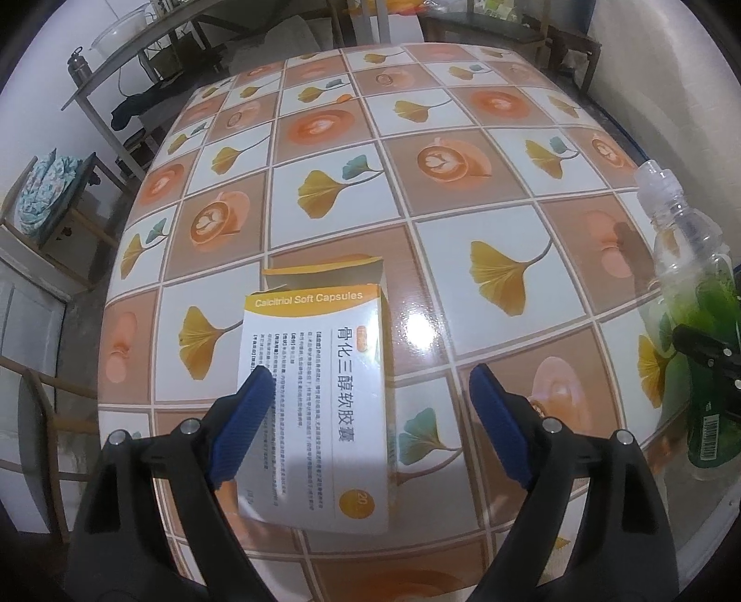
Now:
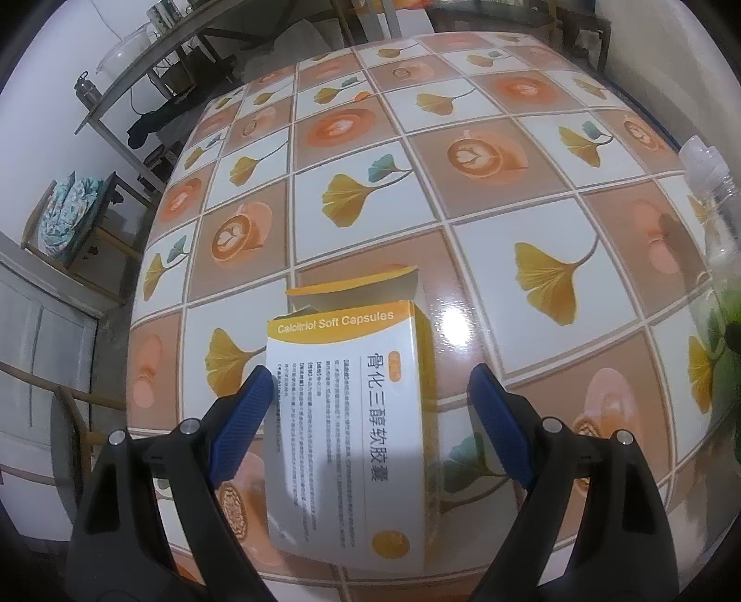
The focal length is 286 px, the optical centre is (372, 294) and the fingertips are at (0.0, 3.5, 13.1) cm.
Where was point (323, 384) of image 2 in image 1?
[297, 352]
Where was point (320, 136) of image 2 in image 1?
[301, 133]
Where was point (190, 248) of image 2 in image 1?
[169, 230]
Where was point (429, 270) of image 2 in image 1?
[391, 261]
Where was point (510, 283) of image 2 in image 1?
[465, 276]
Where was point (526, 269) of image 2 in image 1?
[480, 264]
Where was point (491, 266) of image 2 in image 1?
[447, 260]
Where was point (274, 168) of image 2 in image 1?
[255, 160]
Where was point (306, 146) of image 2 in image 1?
[287, 141]
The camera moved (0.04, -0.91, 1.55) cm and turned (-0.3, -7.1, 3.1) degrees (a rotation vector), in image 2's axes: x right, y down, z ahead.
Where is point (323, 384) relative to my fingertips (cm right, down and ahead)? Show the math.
In image 1: (297, 352)
Lens distortion: small
Corrected for the turn = (297, 352) rotated by (0.3, 7.1, -3.1) degrees = (337, 352)
Shift in y = 352 − 384 = -32 px
Pixels from centre = 352 − 294 = 58 px
Depth = (focal length × move down − pixels from centre × move ahead) / shift = (286 × (-0.91) − 58 × 1.55) / (-32) = (-260.26 − 89.9) / (-32) = -350.16 / (-32) = 10.9 cm
Right of the camera ≈ -1.9 cm
Down from the camera ≈ 3.6 cm
Offset = (right, down, depth) − fingertips = (-1.9, 3.6, 10.9) − (0.0, 3.5, 13.1) = (-1.9, 0.1, -2.2) cm
Would closing now pinch that exact spot? yes
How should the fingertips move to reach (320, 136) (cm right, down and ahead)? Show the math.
In image 1: (301, 133)
Lens distortion: too large to triangulate
Depth ≈ 23.4 cm
Right of the camera ≈ -4.8 cm
Down from the camera ≈ -14.7 cm
Offset = (right, down, depth) − fingertips = (-4.8, -14.7, 23.4) − (0.0, 3.5, 13.1) = (-4.8, -18.2, 10.3) cm
Would closing now pinch that exact spot? no
